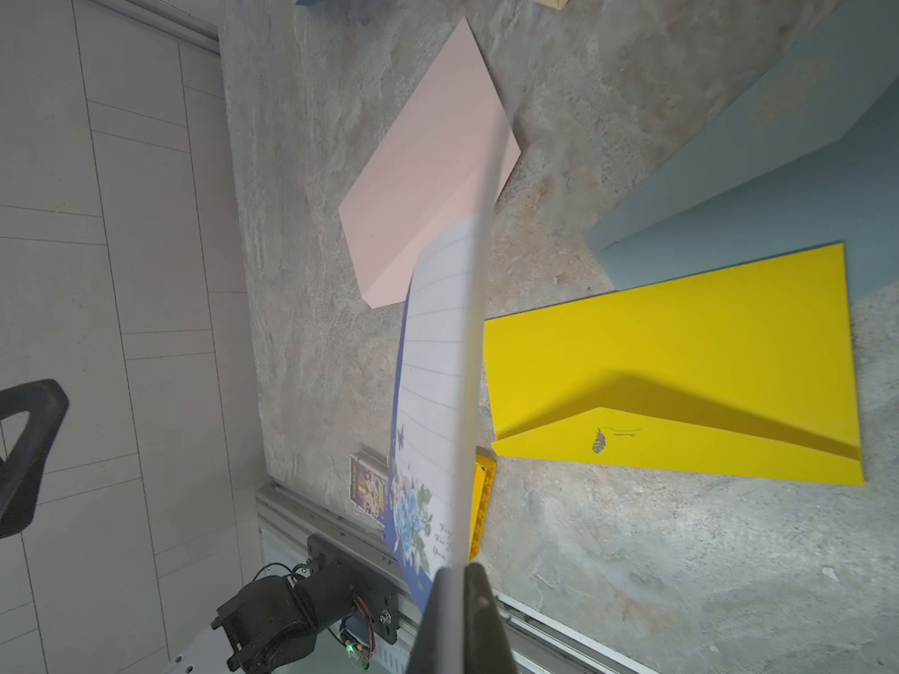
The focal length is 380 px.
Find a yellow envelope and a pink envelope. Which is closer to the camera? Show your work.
Yellow envelope: at (696, 374), depth ~ 23.0 cm
Pink envelope: at (414, 189), depth ~ 36.5 cm
Comparison: 23.0 < 36.5
Closer to the camera: yellow envelope
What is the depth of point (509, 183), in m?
0.300
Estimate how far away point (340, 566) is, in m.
0.523
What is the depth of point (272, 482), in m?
0.741
